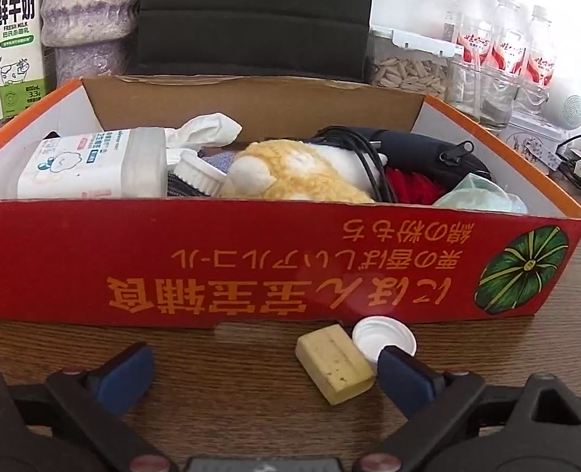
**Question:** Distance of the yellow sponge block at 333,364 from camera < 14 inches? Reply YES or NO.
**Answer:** YES

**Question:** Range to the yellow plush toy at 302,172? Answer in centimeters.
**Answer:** 19.7 centimeters

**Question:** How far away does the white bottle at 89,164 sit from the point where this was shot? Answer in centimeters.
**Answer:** 17.5 centimeters

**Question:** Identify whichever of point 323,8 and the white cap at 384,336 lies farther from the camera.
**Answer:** point 323,8

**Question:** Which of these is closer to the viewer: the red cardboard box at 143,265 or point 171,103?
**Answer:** the red cardboard box at 143,265

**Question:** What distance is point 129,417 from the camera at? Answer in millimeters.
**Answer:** 132 millimeters

